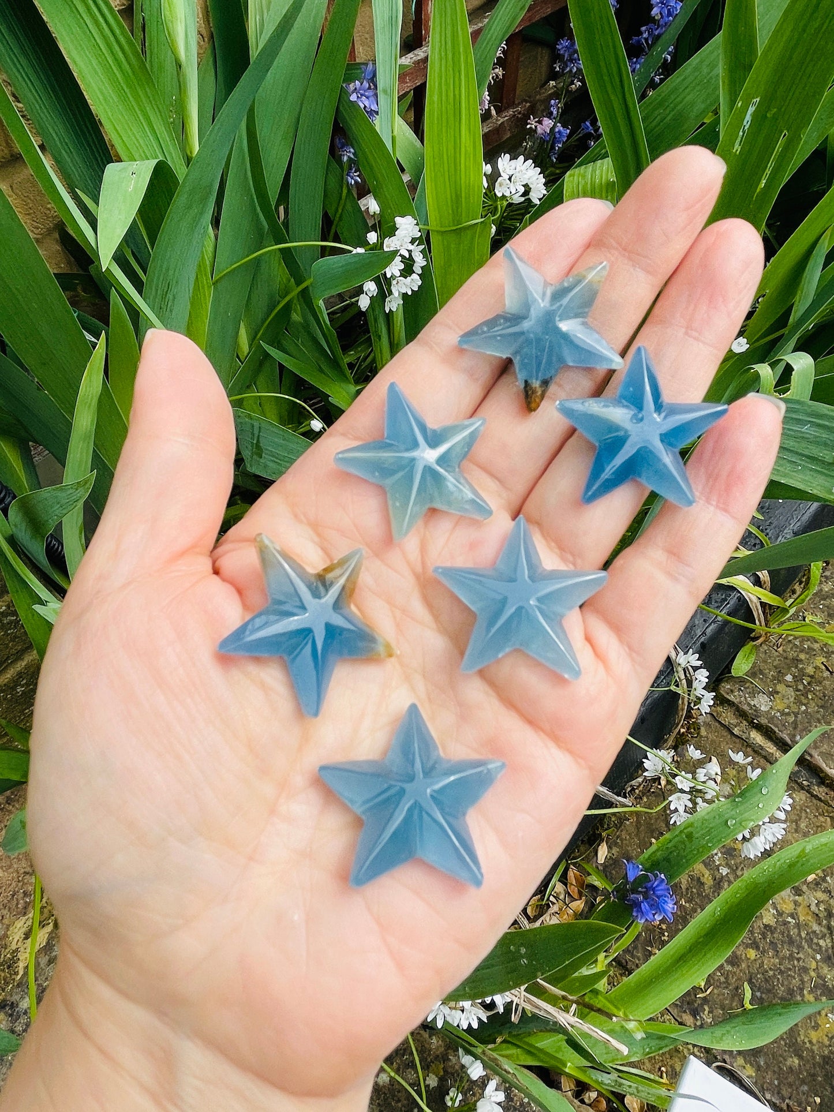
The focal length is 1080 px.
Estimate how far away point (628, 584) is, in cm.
18.7
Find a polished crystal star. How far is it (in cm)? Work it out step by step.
Position in the image: (414, 805)
Edge pixels: (369, 761), (483, 879)
Size in pixels = sqrt((483 - 369)^2 + (879 - 761)^2) = 164 px
Real size: about 2.6 cm
Depth = focal length * real size / size in pixels = 1080 * 2.6 / 164 = 17.1 cm
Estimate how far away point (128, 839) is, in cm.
16.7
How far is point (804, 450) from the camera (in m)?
0.184
